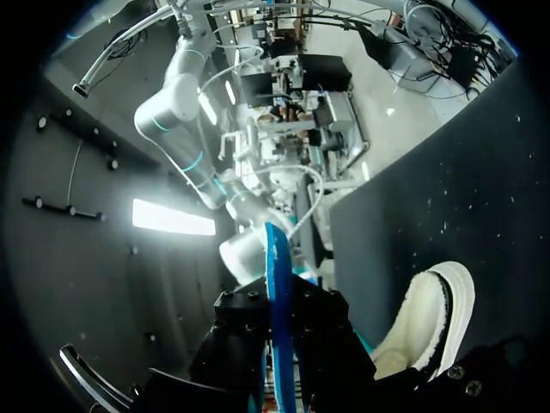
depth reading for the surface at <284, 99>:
6.6 feet
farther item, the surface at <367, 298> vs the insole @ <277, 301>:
the surface at <367, 298>
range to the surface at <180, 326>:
8.7 feet
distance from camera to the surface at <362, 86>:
4.5 feet
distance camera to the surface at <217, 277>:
15.5 feet
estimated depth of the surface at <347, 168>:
7.3 feet
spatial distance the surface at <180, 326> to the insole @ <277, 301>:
12.8 feet
